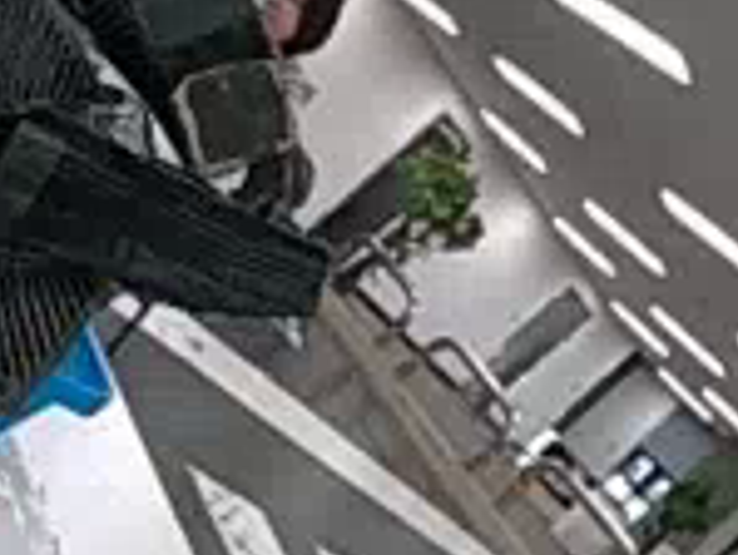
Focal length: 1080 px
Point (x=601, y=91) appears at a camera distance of 6.43 meters.
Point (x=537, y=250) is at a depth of 8.67 meters.
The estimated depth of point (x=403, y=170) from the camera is 8.40 meters.
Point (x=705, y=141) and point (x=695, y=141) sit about 0.10 meters from each other.
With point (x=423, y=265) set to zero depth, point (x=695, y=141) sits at -2.83 meters.
